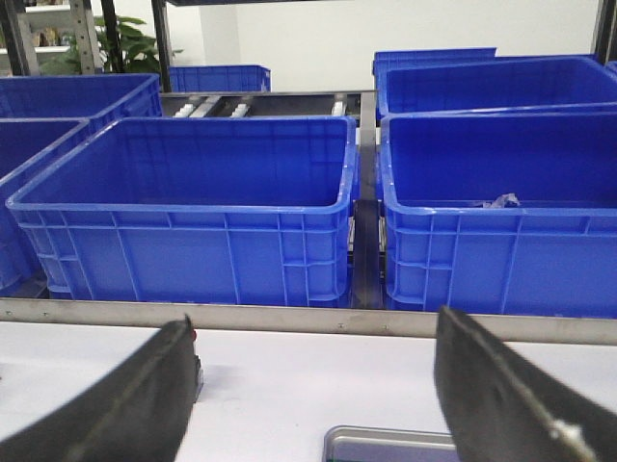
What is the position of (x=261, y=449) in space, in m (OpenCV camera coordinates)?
(-0.042, 0.217, 0.452)

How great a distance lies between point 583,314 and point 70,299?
0.657 metres

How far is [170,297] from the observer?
0.637 m

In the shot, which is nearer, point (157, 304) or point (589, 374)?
point (589, 374)

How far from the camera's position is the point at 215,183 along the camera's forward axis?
86.5 cm

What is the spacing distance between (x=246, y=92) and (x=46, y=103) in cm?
56.3

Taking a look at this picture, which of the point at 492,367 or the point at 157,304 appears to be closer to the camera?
the point at 492,367

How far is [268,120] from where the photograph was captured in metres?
0.800

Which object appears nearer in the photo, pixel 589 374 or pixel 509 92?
pixel 589 374

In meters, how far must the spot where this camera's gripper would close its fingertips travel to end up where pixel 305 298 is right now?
0.496

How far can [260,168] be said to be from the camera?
0.843 meters

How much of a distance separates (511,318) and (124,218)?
47.7cm

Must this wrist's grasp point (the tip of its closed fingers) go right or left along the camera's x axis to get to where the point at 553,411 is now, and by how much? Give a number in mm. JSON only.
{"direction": "right", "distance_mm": 34}

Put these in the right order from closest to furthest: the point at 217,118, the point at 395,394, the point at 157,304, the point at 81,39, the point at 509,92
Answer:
the point at 395,394 < the point at 157,304 < the point at 217,118 < the point at 509,92 < the point at 81,39

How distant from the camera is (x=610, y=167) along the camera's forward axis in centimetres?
77.3

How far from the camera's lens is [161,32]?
2155mm

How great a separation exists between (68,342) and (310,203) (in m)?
0.442

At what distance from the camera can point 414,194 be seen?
838 mm

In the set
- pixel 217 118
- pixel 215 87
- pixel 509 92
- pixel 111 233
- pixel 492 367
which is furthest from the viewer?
pixel 215 87

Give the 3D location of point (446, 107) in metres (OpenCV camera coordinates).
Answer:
(0.310, -0.248, 1.047)

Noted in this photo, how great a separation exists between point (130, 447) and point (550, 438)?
6.4 cm

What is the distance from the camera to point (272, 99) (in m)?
1.455

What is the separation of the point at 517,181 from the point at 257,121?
0.448 m

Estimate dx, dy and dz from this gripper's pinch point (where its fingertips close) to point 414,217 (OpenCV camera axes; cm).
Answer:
(11.6, -3.5, 40.6)

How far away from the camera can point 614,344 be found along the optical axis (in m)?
0.567

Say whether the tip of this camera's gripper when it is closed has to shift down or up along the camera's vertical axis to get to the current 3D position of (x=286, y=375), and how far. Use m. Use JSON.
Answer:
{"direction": "down", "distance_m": 0.145}

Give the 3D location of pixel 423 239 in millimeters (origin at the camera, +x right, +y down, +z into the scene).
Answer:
(133, 22, 537)
